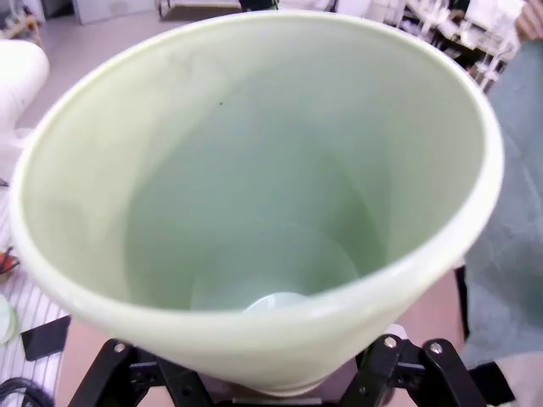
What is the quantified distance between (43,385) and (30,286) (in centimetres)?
21.5

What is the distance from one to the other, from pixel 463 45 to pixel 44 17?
517.2cm

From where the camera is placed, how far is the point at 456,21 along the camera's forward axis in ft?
6.643

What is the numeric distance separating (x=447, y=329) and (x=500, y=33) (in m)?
2.513

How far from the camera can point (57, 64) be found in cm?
220.0

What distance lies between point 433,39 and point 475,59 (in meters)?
0.396

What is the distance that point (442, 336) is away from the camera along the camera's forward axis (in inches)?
15.37

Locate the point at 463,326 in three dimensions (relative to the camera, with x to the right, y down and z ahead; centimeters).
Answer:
(29.7, 18.2, 39.9)

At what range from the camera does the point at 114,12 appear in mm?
2836

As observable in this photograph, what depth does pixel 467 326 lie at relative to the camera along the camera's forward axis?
0.400m

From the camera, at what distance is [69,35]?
2604 millimetres

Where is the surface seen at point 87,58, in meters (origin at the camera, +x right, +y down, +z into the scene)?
(-1.763, -1.428, 2.266)

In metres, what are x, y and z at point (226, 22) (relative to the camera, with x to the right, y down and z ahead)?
(-0.018, -0.071, 0.100)

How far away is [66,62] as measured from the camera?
2228 mm

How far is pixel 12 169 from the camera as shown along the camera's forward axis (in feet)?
1.220

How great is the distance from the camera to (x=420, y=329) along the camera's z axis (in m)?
0.395
